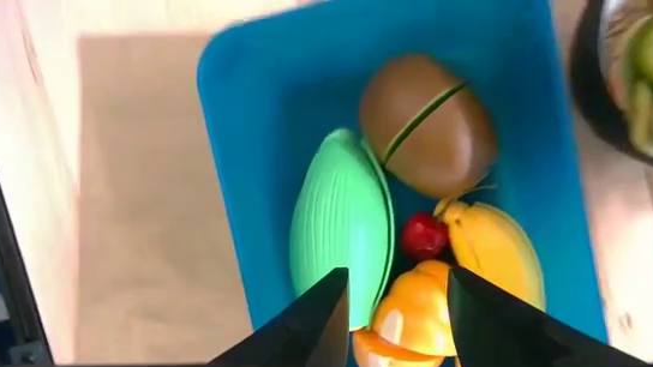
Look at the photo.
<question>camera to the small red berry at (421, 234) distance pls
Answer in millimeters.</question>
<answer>about 184 millimeters</answer>
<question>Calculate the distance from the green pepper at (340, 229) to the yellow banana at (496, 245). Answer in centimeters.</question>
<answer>about 6.8 centimeters</answer>
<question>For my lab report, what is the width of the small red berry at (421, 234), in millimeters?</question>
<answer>about 22 millimeters</answer>
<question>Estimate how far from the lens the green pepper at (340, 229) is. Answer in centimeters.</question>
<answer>about 16.4 centimeters</answer>
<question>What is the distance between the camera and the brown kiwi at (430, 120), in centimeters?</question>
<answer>about 15.0 centimeters</answer>
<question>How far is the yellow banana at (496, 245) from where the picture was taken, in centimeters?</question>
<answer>about 16.9 centimeters</answer>
